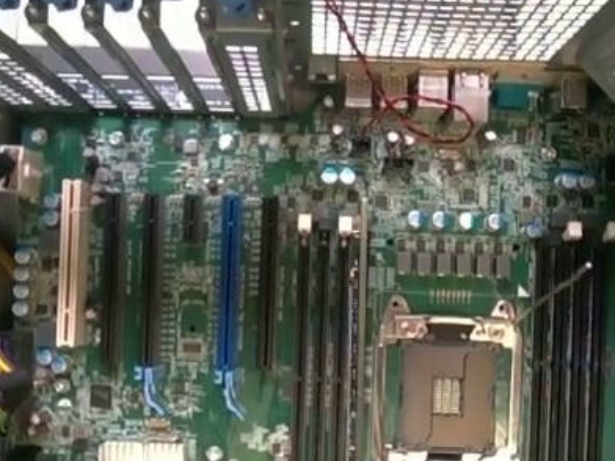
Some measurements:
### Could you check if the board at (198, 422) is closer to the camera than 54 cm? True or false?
true

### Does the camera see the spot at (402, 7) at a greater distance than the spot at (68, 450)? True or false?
false

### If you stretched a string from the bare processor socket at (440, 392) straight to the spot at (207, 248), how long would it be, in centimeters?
It's about 14.5 cm.

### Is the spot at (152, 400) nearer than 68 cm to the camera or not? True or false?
true

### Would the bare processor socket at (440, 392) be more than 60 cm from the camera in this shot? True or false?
false

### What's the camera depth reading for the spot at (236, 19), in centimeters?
22.6 cm.

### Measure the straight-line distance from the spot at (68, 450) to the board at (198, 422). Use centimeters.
About 7.1 cm apart.

